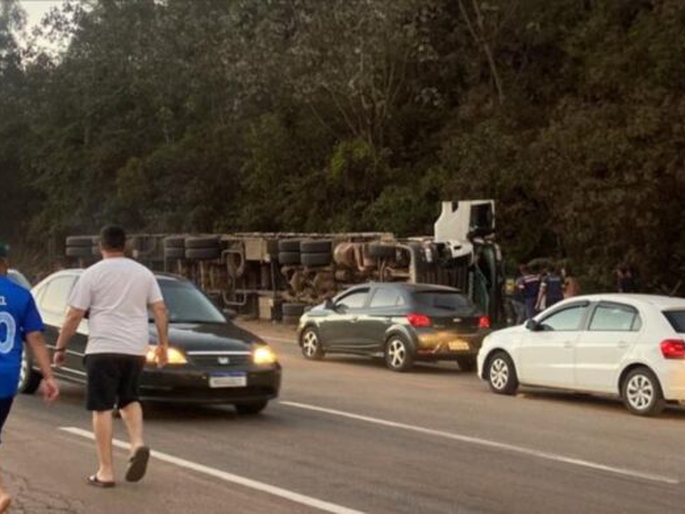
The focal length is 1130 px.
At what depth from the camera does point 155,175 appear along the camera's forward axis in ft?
151

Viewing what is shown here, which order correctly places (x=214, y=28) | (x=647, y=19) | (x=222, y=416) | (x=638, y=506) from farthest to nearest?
1. (x=214, y=28)
2. (x=647, y=19)
3. (x=222, y=416)
4. (x=638, y=506)

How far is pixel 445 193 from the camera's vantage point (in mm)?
33427

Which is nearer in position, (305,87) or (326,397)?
(326,397)

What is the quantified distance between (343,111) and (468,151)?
22.6ft

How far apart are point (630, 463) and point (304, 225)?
98.8 feet

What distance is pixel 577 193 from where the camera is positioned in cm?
2572

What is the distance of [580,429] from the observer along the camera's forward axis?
501 inches

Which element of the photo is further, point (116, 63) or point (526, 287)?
point (116, 63)

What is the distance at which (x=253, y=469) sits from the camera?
947 cm

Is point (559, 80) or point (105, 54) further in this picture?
point (105, 54)

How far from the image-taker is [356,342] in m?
19.8

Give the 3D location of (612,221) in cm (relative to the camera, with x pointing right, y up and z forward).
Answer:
(601, 79, 2535)

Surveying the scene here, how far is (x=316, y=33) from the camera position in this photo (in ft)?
116

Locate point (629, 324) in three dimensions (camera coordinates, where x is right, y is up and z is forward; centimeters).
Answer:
(365, -86, 1449)

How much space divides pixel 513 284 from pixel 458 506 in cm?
1855

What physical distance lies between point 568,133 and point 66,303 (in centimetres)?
1601

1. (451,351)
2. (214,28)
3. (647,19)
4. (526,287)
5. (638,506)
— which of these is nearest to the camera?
(638,506)

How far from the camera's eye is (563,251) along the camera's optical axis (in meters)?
31.6

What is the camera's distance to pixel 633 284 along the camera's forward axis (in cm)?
2442

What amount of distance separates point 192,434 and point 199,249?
2085 cm

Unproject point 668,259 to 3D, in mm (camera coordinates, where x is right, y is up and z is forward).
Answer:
(7901, -64, 27580)

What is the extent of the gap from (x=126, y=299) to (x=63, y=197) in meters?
45.2
